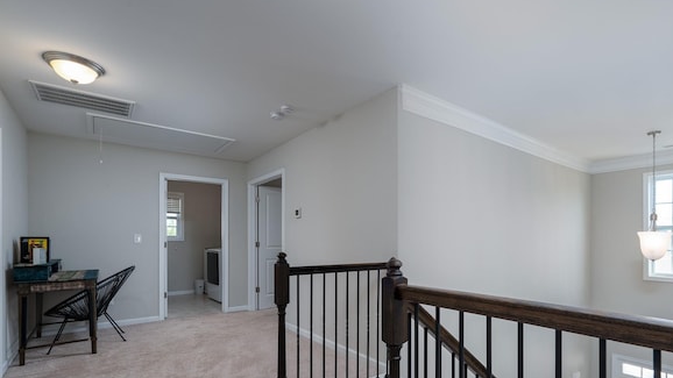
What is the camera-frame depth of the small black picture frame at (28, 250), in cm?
339.8
